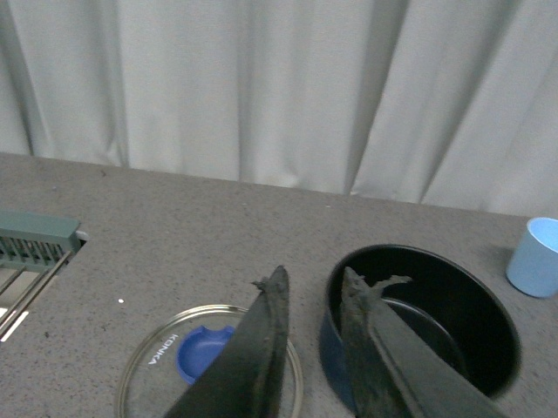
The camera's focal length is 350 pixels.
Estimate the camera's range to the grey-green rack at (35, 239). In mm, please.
487 millimeters
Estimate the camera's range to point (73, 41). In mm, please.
505 millimeters
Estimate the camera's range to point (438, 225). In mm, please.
565 millimeters
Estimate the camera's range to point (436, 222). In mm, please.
571 millimeters
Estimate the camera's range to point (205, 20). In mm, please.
468 millimeters
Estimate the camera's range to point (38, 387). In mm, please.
316 millimeters
